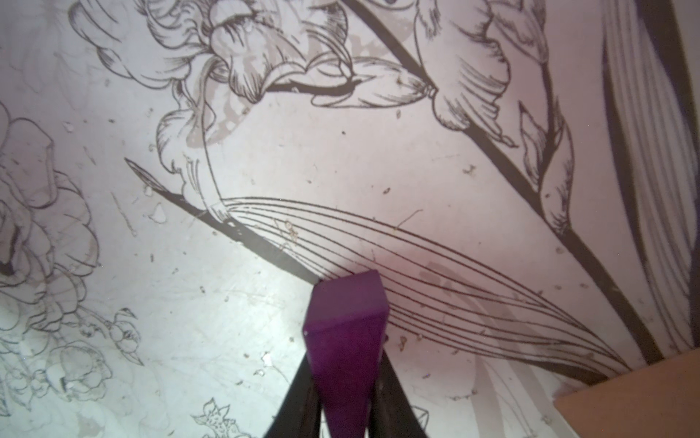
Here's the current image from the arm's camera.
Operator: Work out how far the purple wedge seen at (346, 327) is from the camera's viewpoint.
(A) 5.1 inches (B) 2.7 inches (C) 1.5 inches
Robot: B
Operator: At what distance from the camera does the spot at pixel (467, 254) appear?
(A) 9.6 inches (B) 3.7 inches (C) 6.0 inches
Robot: B
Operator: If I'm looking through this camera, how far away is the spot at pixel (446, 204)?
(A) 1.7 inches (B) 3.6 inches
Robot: B
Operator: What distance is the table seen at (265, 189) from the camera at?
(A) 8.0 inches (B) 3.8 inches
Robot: B
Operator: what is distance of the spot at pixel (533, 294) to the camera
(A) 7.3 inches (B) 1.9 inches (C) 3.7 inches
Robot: C
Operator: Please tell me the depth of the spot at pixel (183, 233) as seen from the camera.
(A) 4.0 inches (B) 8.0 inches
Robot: A
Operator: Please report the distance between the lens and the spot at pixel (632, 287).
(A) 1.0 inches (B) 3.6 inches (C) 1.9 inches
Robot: B
